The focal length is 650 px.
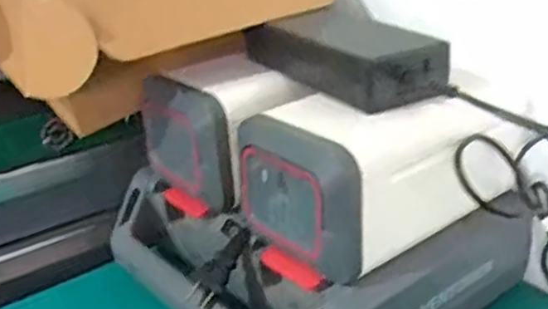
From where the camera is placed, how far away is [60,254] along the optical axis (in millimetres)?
647

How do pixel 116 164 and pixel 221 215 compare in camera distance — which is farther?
pixel 116 164

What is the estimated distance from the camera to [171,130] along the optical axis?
0.51m

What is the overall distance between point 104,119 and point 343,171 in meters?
0.24

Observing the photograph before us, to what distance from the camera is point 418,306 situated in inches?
16.46

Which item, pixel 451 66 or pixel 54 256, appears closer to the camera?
pixel 451 66

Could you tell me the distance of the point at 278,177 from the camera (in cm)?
40.5

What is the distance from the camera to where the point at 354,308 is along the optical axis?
0.39 meters

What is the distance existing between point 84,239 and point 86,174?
7.4 cm

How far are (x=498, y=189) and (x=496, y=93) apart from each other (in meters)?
0.07

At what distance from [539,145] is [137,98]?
313 mm

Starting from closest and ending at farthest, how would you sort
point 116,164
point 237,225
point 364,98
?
1. point 364,98
2. point 237,225
3. point 116,164

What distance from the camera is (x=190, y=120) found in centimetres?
48.3

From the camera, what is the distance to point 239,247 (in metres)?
0.47

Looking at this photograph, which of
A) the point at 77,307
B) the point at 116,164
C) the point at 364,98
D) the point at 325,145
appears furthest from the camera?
the point at 116,164

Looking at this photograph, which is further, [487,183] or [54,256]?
[54,256]

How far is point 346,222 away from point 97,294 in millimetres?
260

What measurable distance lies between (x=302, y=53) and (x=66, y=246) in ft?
1.07

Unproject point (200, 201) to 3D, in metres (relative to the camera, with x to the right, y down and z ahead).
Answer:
(-0.059, 0.038, 0.523)

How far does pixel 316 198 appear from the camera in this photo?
384 mm

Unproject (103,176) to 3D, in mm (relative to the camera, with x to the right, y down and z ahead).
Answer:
(-163, 21, 632)

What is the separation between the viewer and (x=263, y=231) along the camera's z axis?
44.1 cm

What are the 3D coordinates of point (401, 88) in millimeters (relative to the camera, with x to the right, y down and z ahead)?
(84, -43, 428)
